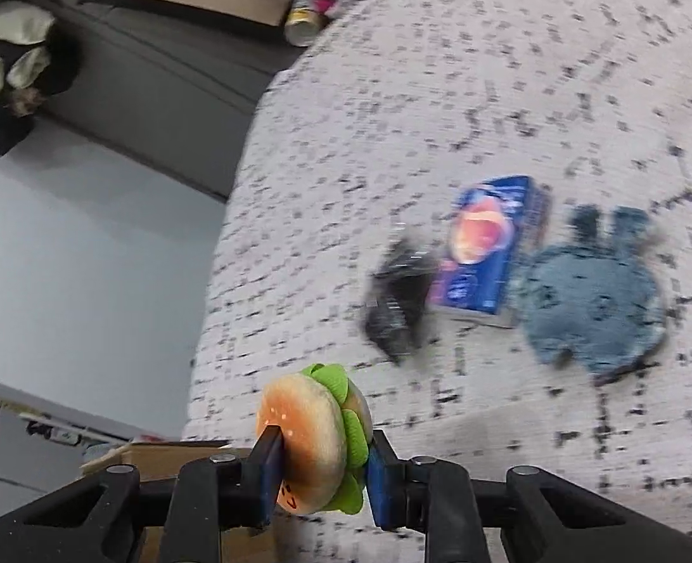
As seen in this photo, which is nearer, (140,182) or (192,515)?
(192,515)

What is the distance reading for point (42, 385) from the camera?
1105 millimetres

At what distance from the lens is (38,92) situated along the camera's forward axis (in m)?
1.065

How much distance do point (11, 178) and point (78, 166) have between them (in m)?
0.242

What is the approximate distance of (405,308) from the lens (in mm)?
256

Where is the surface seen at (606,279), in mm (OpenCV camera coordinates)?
(95, -3, 155)

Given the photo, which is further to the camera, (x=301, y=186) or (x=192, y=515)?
(x=301, y=186)

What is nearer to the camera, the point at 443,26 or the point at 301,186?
the point at 443,26

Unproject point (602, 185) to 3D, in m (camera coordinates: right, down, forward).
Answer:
(0.114, -0.045, 0.186)

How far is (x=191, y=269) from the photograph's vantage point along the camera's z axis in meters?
1.558

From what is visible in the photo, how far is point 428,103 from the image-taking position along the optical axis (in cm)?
33.7

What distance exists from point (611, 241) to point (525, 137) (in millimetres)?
106

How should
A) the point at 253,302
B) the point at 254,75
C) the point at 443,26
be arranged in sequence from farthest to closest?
the point at 254,75 > the point at 253,302 > the point at 443,26

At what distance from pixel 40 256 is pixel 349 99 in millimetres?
1184

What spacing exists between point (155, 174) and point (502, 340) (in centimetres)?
160.8

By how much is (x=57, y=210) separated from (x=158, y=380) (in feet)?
2.089

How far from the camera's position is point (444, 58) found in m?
0.346

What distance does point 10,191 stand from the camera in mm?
1183

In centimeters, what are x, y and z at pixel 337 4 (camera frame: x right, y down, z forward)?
(-0.9, -48.4, 72.2)

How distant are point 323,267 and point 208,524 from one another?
313mm

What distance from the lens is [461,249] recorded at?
23.0 cm

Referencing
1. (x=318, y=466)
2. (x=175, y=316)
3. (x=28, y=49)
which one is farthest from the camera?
(x=175, y=316)

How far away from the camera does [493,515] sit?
3.31 inches
